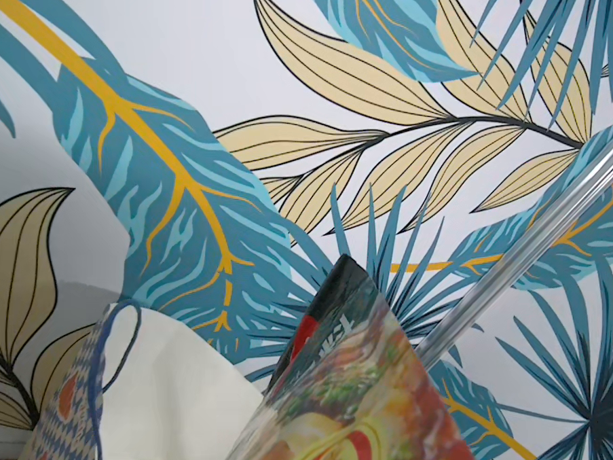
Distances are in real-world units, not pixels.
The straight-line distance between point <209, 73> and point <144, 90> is 5.8 cm.
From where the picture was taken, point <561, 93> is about 61.4 cm away.
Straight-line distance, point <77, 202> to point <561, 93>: 60.1 cm.
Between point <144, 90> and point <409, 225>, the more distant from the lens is point <409, 225>.
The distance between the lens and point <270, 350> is 69.0 cm.
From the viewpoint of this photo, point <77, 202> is 46.5 cm away.
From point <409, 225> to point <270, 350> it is 27.3 cm.
